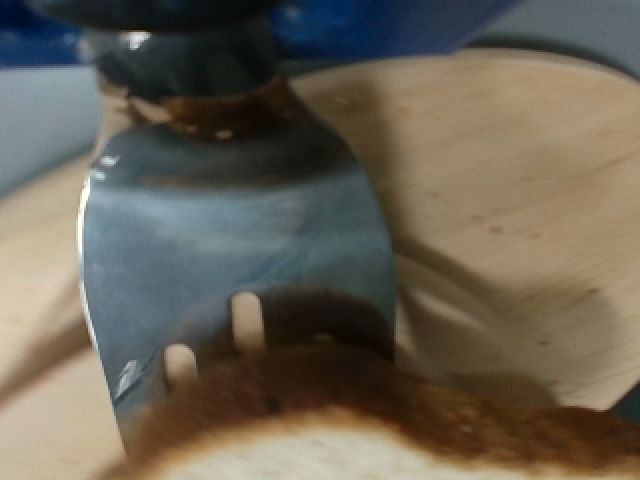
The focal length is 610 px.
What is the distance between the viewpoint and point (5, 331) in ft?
0.381

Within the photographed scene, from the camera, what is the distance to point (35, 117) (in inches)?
4.55

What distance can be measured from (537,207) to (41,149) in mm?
97

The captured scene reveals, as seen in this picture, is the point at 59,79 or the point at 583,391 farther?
the point at 583,391

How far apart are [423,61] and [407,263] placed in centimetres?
3.6

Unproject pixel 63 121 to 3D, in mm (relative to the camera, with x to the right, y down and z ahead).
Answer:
(-50, -22, 117)

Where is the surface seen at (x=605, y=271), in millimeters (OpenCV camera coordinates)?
(60, 7, 133)

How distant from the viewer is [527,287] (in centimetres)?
13.2

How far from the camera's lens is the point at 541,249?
12.7cm

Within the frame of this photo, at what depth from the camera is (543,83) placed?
0.110m

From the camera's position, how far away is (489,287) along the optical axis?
0.425 ft

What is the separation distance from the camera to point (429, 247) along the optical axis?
122 mm

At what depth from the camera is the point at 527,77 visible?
109 mm

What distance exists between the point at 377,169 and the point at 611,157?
0.047 metres

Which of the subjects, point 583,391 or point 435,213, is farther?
point 583,391

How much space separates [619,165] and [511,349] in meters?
0.042

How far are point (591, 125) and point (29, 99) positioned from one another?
10.5 centimetres

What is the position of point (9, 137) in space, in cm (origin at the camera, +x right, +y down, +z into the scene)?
(-6.1, -1.9, 11.7)

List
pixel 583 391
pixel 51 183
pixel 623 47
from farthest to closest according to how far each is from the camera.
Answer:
pixel 583 391, pixel 623 47, pixel 51 183

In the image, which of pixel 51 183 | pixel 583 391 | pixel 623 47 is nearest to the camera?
pixel 51 183

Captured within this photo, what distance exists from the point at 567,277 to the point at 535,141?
0.111ft

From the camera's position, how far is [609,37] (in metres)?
0.127
